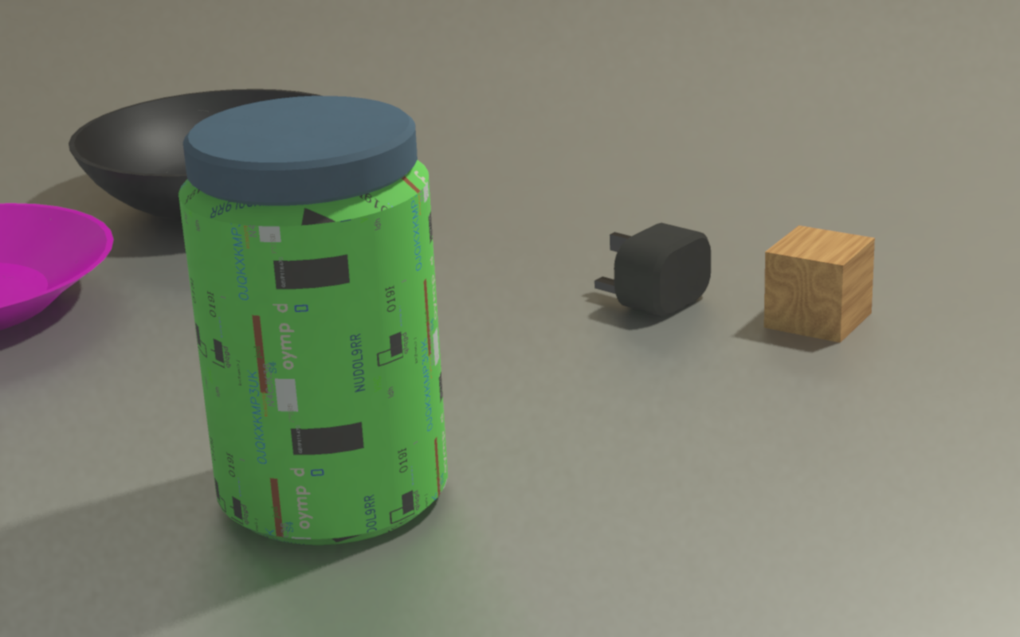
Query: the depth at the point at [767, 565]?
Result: Around 23.8 inches.
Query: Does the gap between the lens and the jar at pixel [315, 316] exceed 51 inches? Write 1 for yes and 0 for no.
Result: 0
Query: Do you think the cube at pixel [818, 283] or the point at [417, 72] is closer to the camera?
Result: I'd say the cube at pixel [818, 283].
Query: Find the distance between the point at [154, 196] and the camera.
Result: It's roughly 35.4 inches from the lens.
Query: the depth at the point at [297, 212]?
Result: Roughly 22.7 inches.
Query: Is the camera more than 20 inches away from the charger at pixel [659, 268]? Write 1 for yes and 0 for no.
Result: 1
